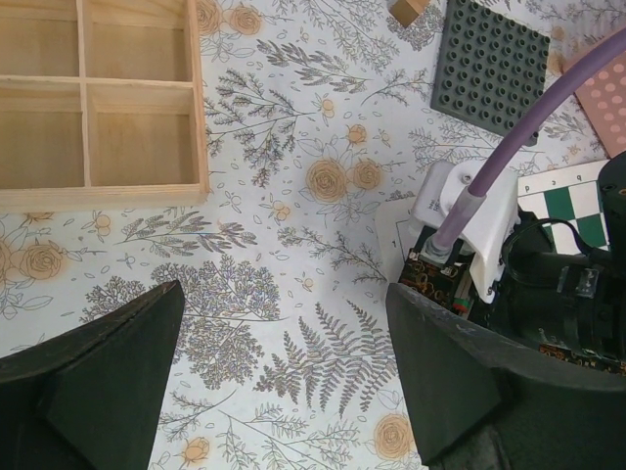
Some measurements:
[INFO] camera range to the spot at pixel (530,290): 10 inches
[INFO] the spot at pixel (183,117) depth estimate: 13 inches
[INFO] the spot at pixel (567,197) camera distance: 19 inches
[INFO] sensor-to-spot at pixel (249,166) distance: 14 inches
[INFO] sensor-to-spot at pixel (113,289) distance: 12 inches
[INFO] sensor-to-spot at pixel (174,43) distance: 14 inches
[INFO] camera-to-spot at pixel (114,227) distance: 13 inches
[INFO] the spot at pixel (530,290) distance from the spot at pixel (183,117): 11 inches
